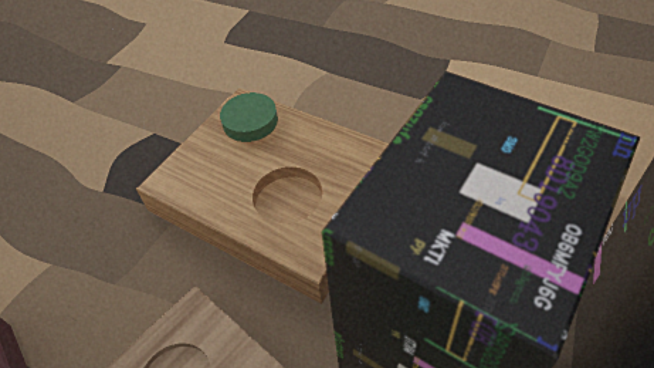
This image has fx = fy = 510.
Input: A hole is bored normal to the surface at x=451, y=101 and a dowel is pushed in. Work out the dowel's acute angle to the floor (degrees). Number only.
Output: 90
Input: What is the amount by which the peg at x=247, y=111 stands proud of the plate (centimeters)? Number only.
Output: 0.8
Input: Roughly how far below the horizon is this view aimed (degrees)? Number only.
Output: 52
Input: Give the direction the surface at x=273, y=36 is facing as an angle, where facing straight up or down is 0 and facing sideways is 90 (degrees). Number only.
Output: 0
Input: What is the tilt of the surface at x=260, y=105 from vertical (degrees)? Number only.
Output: 90
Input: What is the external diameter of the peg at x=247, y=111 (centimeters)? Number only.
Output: 3.0
